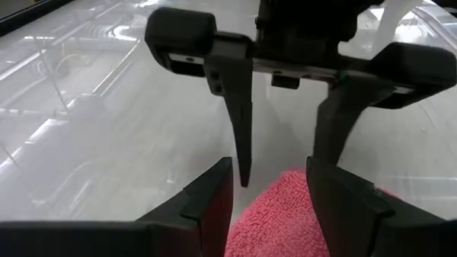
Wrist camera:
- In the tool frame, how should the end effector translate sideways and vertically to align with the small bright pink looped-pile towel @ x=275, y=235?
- Right: 0.8 cm / down: 5.6 cm
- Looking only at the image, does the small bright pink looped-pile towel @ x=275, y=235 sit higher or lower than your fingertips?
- Lower
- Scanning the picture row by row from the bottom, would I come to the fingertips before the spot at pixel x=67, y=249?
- No
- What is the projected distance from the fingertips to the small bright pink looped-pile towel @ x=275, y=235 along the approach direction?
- Roughly 2.1 cm
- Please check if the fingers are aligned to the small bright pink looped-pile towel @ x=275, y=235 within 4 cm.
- No
